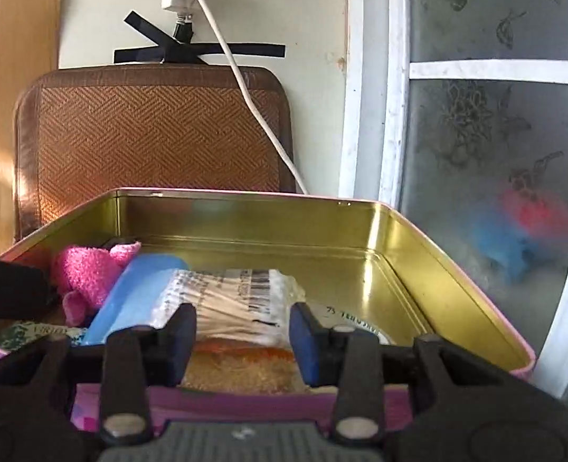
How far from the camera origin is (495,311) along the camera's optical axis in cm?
19.2

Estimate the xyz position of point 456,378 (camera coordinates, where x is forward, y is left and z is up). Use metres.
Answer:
(0.080, -0.040, -0.034)

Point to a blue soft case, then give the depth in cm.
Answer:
[135, 303], 24.6 cm

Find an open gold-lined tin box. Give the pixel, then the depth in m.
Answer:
[436,261], 0.284 m

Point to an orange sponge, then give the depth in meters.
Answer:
[241,366], 0.199 meters

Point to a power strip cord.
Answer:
(247, 96)

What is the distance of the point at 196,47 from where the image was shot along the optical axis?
18.35 inches

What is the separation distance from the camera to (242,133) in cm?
49.7

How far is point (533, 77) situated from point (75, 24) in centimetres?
54.0

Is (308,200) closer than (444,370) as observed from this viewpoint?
No

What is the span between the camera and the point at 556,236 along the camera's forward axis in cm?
32.2

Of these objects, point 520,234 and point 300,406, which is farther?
point 520,234

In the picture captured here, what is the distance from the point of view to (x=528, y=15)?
0.304 metres

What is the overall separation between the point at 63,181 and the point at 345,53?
0.442 meters

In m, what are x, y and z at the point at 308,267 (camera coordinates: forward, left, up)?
(0.411, -0.025, -0.038)

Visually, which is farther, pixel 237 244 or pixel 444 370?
pixel 237 244

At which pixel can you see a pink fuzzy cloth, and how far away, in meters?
(88, 276), 0.256 meters

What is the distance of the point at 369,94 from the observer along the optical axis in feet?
1.780

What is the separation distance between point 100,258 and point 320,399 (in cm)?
20.7

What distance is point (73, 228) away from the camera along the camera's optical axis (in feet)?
1.023

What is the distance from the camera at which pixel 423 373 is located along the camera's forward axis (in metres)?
0.079

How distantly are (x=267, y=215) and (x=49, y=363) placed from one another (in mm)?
362
